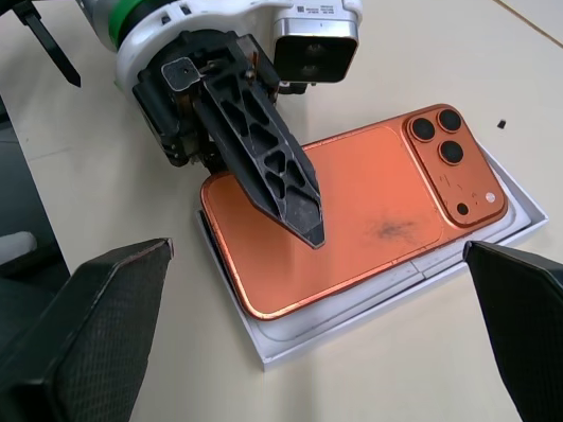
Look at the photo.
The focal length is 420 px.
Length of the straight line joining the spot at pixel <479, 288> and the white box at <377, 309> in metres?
0.109 meters.
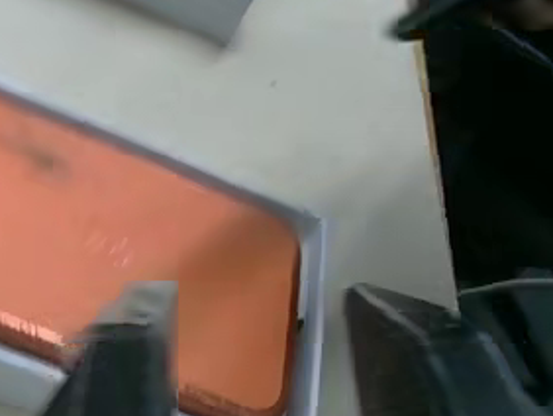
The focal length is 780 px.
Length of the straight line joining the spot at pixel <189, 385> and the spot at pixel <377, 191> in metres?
0.135 meters.
